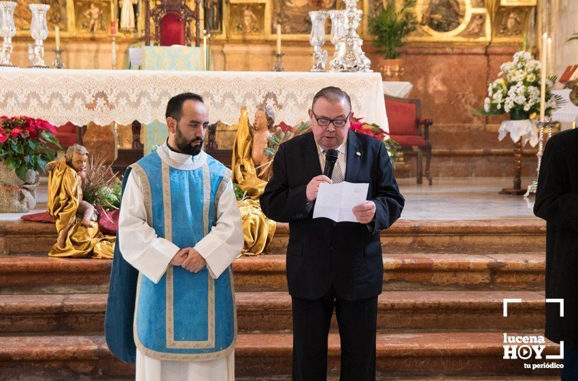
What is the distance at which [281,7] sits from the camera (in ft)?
36.0

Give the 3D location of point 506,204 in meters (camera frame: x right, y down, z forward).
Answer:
(2.06, 0.13, 7.24)

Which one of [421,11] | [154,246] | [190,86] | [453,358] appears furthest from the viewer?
[421,11]

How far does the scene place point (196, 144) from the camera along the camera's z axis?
3213 millimetres

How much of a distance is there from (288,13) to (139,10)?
2105 millimetres

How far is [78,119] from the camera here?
6.20 meters

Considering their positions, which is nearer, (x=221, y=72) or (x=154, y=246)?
(x=154, y=246)

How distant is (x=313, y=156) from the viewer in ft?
11.0

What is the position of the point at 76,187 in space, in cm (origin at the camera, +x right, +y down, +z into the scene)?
(-149, -2, 533)

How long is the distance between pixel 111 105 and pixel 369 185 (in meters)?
3.44

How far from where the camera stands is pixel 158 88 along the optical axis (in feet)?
20.3

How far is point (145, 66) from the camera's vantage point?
741 centimetres

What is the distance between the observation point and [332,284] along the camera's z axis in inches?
132

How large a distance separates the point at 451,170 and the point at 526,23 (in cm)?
243

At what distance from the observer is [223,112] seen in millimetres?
6273

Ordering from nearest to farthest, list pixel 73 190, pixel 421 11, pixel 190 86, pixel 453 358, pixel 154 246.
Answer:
pixel 154 246 → pixel 453 358 → pixel 73 190 → pixel 190 86 → pixel 421 11

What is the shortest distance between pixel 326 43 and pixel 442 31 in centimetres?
170

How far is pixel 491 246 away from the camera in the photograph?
5641 mm

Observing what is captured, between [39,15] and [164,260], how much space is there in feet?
15.4

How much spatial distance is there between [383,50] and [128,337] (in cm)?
818

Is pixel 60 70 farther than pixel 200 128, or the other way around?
pixel 60 70

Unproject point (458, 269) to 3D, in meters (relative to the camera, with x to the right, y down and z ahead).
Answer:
(1.14, 0.53, 5.14)

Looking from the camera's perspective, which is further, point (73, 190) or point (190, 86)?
point (190, 86)
